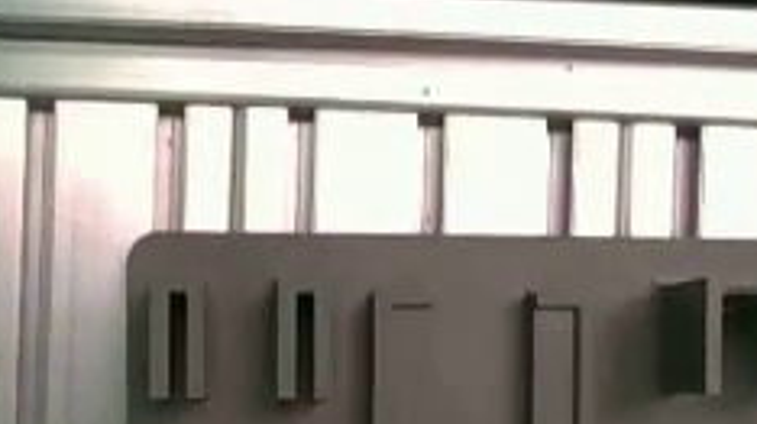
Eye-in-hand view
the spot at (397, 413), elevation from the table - 15 mm
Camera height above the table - 388 mm
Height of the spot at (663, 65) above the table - 0 mm
